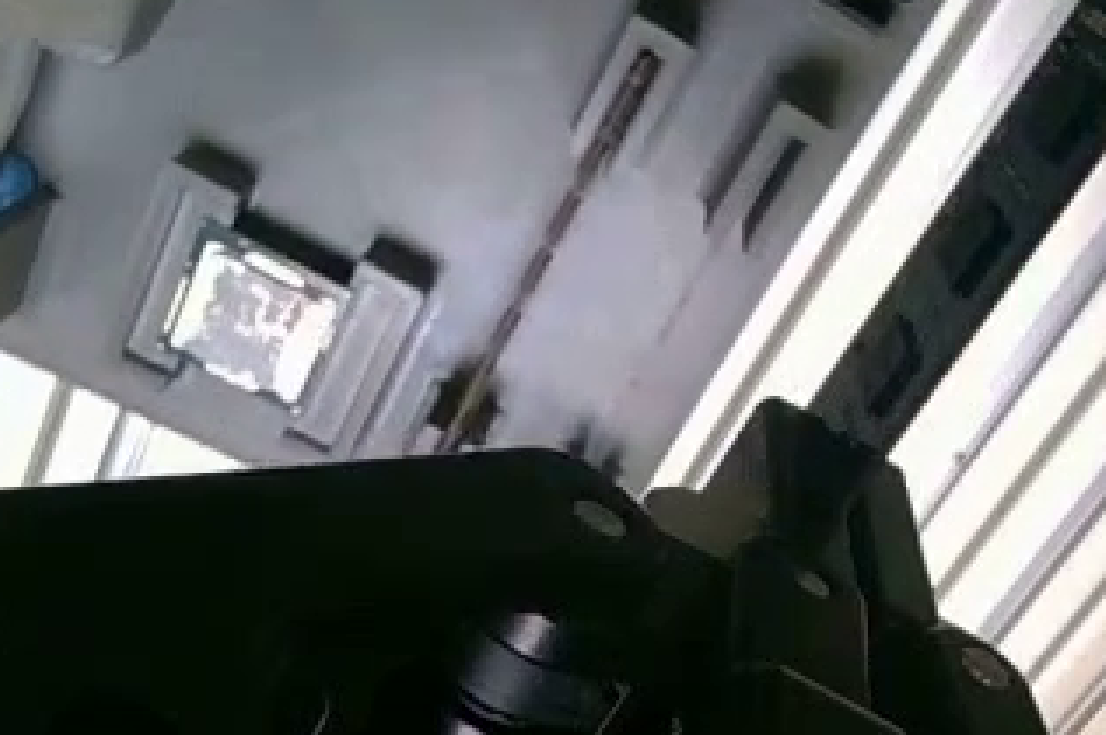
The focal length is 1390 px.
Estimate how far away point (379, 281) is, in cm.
32.7
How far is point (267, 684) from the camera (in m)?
0.080
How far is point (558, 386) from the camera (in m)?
0.353
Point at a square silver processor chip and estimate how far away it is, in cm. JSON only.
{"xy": [257, 316], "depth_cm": 33.1}
